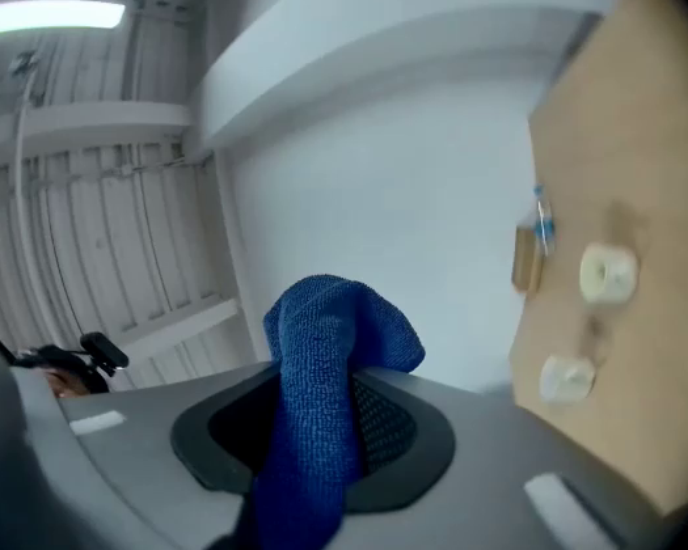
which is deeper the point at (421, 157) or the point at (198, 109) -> The point at (198, 109) is the farther one.
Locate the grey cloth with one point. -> I can't answer that: there isn't a grey cloth in the photo.
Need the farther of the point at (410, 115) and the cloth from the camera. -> It would be the point at (410, 115).
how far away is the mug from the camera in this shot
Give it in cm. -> There isn't a mug in this view.
